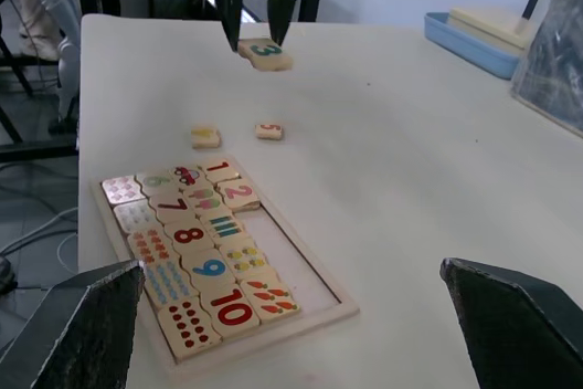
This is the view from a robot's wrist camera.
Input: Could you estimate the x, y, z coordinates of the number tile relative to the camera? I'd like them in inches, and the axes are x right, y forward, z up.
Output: (-1.6, 10.1, -1.8)
